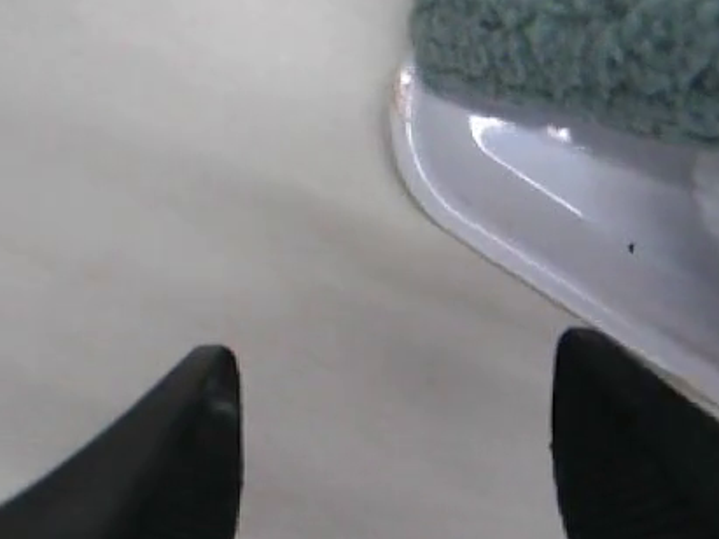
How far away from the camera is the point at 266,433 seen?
0.22m

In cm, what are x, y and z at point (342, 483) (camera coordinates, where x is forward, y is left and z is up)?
(22.1, 0.4, -5.3)

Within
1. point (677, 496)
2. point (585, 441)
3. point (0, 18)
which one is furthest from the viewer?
point (0, 18)

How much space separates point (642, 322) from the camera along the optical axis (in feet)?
0.70

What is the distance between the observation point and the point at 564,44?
0.14 meters

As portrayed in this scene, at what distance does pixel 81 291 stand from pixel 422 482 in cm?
9.7

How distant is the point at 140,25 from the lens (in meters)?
0.20

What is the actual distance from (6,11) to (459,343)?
0.14m

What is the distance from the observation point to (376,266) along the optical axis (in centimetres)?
21.3

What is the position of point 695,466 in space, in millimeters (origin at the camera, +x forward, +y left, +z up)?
(81, -31, -18)

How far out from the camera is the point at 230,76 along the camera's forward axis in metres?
0.20

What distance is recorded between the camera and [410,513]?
0.22m

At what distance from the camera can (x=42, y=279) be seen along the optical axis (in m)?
0.21

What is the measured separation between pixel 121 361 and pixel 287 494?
0.174 ft

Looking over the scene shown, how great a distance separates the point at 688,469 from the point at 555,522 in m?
0.15

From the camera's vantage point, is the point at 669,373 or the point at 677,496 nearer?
the point at 677,496

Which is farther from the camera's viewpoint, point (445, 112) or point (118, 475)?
point (445, 112)

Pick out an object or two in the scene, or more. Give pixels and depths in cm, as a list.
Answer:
- tray [504, 191]: 21.0 cm
- scarf [646, 35]: 11.9 cm
